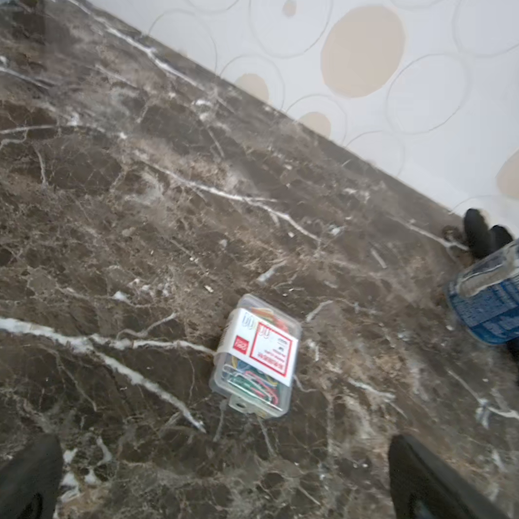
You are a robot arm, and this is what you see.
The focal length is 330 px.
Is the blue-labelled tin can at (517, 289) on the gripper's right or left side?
right

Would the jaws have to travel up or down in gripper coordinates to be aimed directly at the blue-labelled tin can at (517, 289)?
down

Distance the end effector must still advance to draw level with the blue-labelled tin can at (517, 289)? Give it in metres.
0.221

